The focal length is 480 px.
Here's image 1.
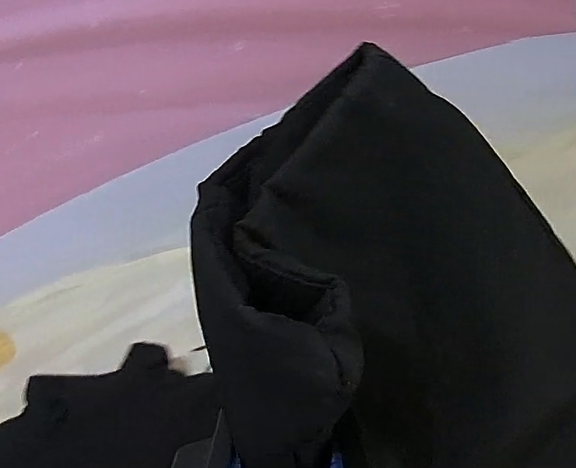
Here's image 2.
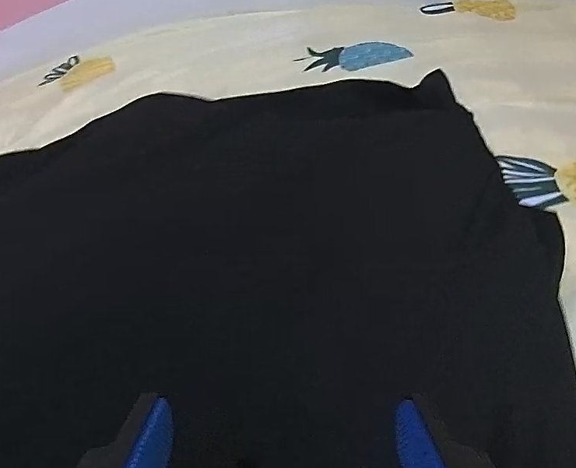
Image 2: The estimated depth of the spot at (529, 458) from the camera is 0.136 m.
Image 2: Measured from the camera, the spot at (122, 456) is 0.081 m away.
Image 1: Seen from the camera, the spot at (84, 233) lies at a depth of 0.689 m.
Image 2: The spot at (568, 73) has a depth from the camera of 0.476 m.
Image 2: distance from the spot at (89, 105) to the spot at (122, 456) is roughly 0.677 m
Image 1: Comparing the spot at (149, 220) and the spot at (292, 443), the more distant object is the spot at (149, 220).
